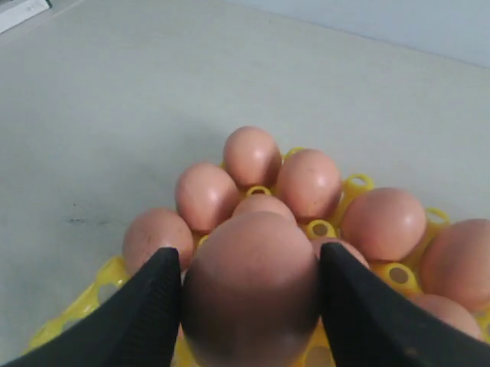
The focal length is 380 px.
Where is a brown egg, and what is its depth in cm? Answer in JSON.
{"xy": [250, 288], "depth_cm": 10.0}
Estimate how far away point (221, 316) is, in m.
0.101
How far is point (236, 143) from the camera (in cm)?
25.7
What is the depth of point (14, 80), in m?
0.477
